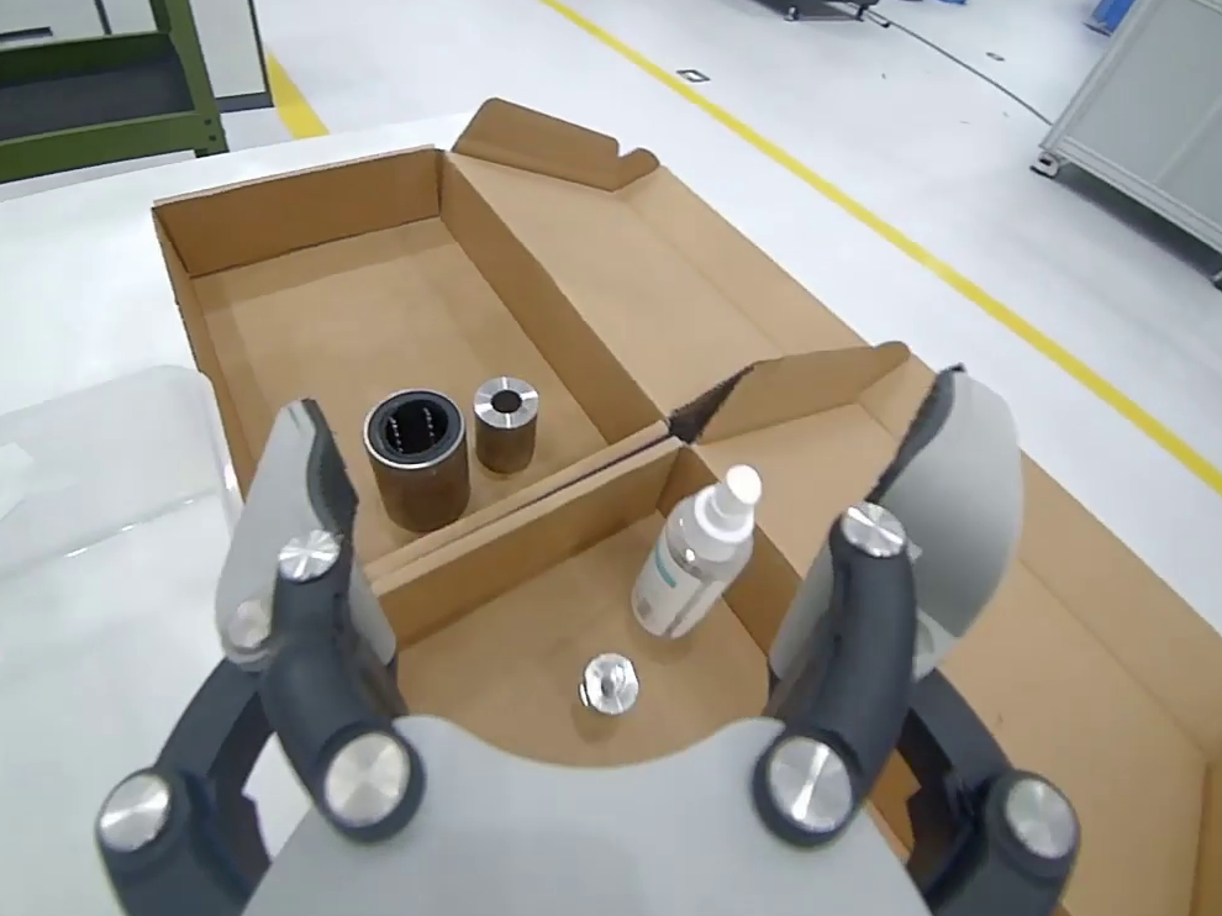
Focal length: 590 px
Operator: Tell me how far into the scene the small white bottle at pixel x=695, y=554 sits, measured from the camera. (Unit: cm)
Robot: 25.6 cm
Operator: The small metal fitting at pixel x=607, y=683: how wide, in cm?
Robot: 2.9 cm
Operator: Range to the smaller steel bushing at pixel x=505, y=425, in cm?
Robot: 34.8 cm
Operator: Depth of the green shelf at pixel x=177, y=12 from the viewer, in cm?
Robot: 78.2 cm
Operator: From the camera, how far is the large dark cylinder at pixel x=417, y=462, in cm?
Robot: 29.7 cm
